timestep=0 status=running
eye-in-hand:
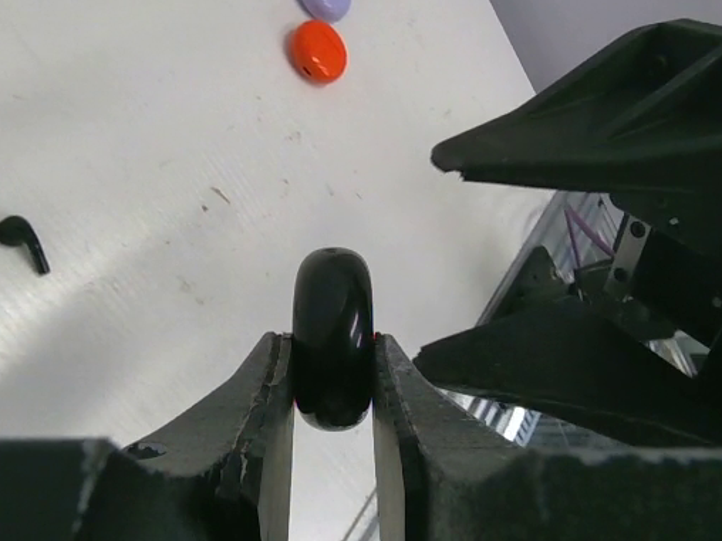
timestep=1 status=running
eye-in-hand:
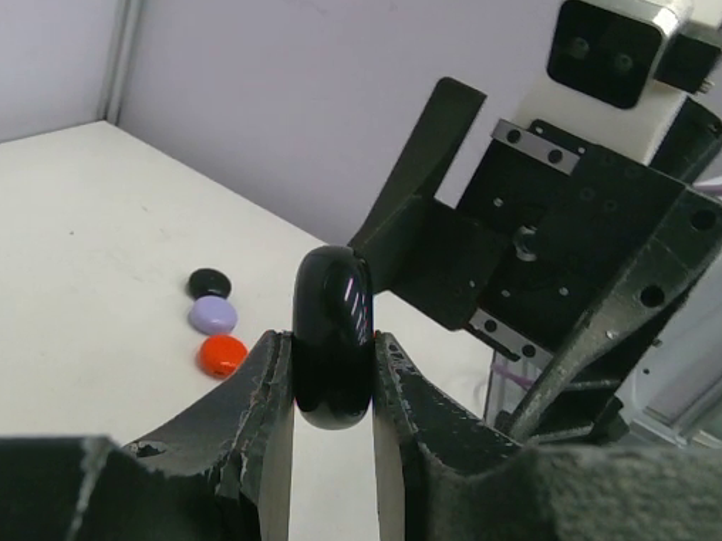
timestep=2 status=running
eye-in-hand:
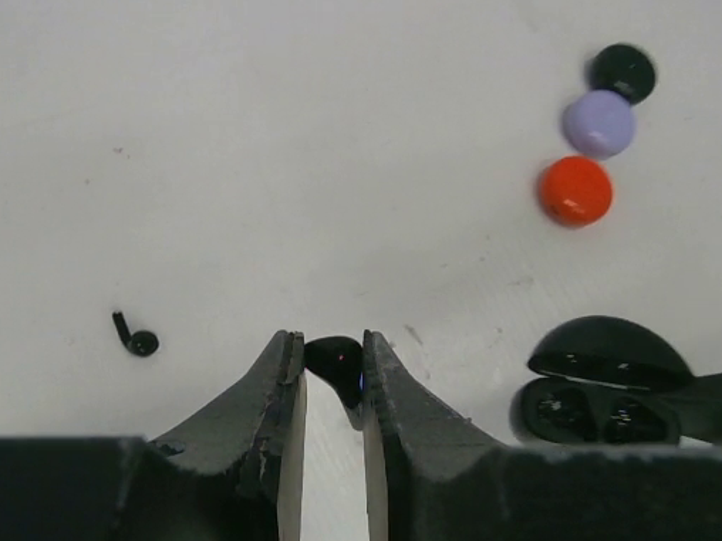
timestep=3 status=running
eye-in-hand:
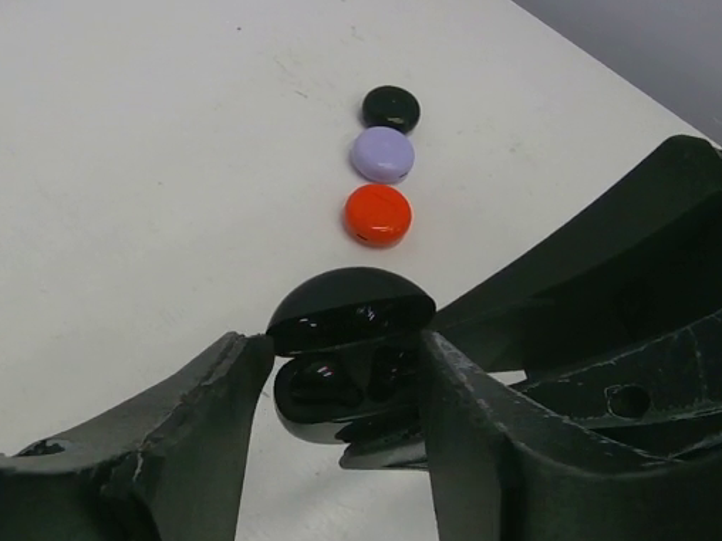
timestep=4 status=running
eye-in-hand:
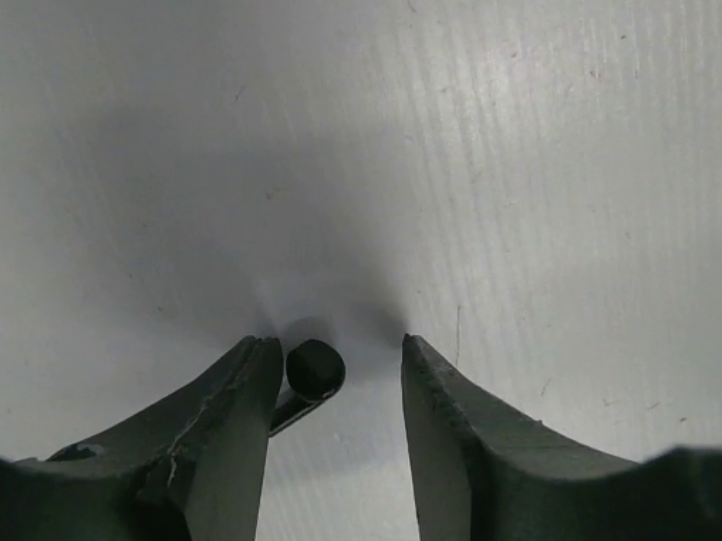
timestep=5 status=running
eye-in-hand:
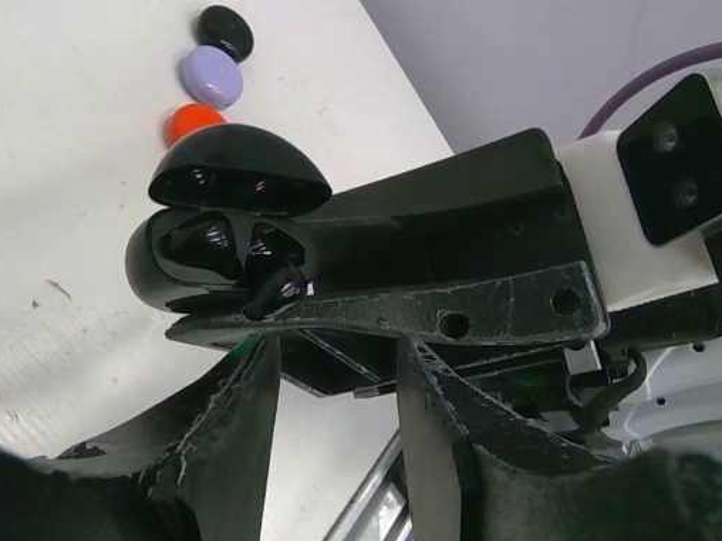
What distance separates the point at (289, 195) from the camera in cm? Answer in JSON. {"value_cm": 14.1}
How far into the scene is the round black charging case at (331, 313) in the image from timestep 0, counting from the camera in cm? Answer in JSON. {"value_cm": 12.9}
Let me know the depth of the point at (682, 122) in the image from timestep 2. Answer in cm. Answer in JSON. {"value_cm": 44.0}
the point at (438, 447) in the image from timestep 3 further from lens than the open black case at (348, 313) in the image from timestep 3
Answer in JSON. {"value": false}
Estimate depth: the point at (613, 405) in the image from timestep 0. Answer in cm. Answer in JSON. {"value_cm": 17.4}
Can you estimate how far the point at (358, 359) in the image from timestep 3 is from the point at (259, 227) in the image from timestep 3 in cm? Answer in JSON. {"value_cm": 26.3}
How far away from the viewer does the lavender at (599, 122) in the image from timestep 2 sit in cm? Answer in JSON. {"value_cm": 39.9}
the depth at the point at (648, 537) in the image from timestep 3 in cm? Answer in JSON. {"value_cm": 4.2}
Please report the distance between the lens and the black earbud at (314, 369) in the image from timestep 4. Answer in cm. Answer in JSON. {"value_cm": 14.8}
